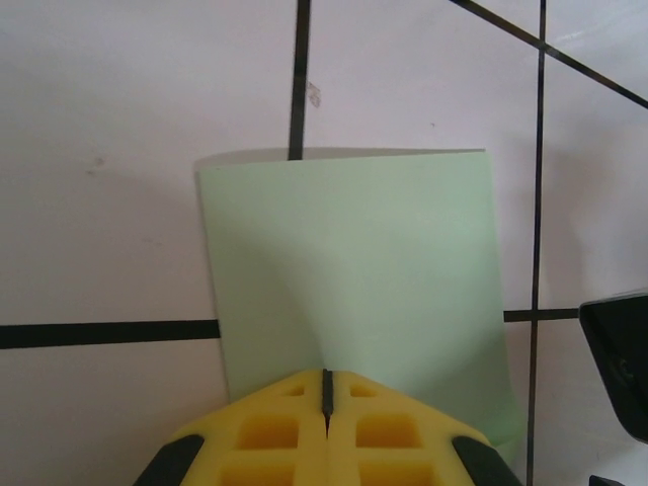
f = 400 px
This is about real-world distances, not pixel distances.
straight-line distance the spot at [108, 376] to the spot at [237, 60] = 2.8 inches
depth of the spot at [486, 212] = 5.1 inches
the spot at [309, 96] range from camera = 3.8 inches
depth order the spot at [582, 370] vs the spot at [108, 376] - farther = the spot at [582, 370]
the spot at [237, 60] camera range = 3.5 inches
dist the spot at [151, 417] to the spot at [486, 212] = 4.4 inches
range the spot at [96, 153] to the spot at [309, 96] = 1.9 inches
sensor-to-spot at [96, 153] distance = 2.9 inches
